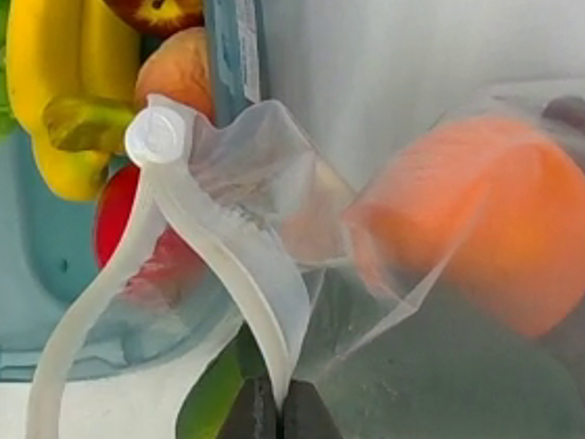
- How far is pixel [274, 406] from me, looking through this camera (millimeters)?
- Roughly 127 mm from the viewpoint.
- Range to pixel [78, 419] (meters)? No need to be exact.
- That's 0.50 m.
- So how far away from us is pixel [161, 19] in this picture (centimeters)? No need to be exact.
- It's about 43 cm away.
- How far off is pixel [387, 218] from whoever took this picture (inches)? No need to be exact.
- Depth: 10 in.
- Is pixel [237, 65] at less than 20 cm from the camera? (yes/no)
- No.
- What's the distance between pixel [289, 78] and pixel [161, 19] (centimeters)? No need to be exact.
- I get 7 cm.
